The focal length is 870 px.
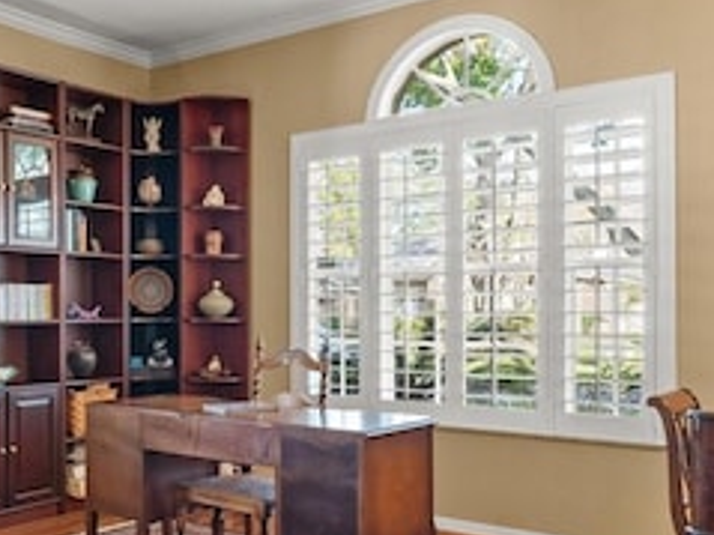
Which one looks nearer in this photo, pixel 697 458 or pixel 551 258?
pixel 697 458

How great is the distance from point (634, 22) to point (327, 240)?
1.93 m

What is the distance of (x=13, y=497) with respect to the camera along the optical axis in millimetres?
4559

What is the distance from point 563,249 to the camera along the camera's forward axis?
468cm

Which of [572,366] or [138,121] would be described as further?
[138,121]

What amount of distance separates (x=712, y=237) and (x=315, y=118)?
87.9 inches

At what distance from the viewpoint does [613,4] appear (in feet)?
15.3

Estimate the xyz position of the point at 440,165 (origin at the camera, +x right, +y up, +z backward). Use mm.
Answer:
(403, 550, -5010)

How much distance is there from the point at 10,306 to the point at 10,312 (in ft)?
0.11

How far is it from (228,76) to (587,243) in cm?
255

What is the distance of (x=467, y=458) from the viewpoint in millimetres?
4911

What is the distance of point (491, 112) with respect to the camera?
4858 mm

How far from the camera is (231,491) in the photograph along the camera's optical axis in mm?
3315

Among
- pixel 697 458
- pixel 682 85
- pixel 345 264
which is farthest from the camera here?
pixel 345 264

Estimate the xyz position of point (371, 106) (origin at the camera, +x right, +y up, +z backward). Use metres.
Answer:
(0.04, 0.93, -5.23)

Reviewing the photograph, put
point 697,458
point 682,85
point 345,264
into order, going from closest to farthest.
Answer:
1. point 697,458
2. point 682,85
3. point 345,264

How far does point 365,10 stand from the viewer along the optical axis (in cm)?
530

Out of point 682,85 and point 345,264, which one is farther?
point 345,264

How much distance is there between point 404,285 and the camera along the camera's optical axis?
5089 millimetres

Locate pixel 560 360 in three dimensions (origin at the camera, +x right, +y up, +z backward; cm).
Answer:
(95, -46, -469)

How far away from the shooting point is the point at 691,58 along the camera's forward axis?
4.48m

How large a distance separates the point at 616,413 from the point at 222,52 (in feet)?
10.7

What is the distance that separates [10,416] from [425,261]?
2.46 m
